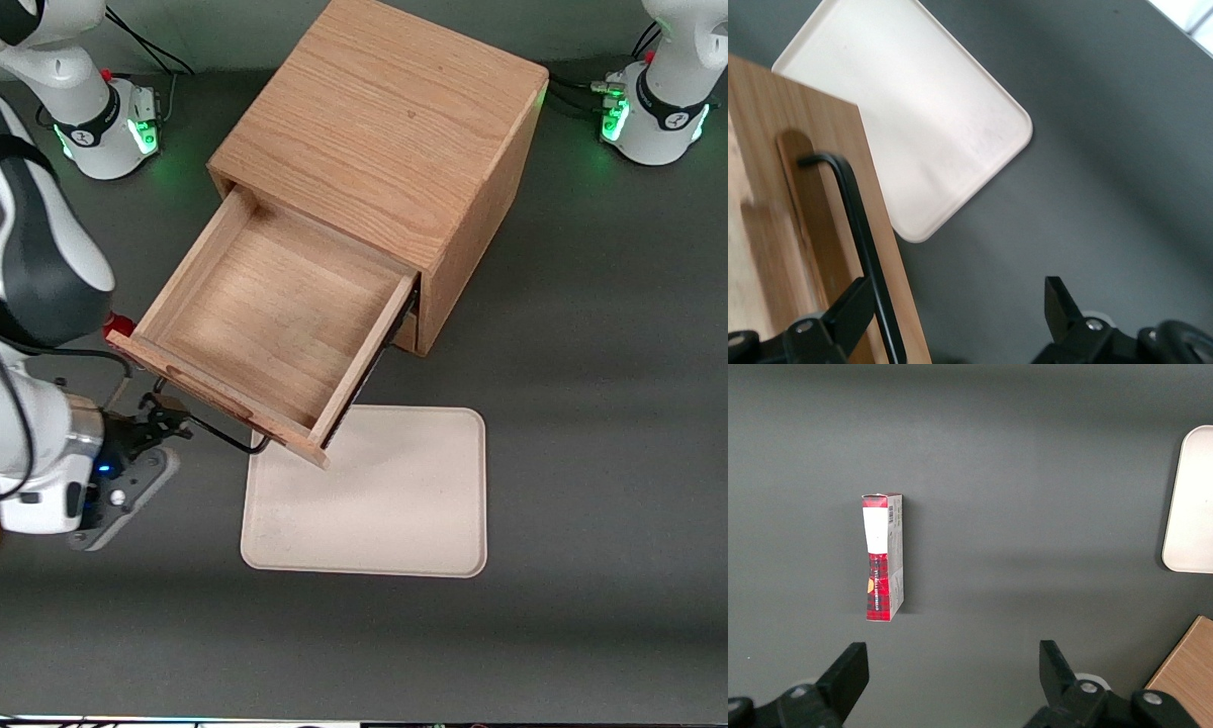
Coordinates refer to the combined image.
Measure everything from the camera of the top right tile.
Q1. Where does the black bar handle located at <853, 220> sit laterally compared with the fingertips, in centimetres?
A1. left 7.2 cm

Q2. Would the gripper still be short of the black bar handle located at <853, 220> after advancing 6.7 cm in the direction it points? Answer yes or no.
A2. no

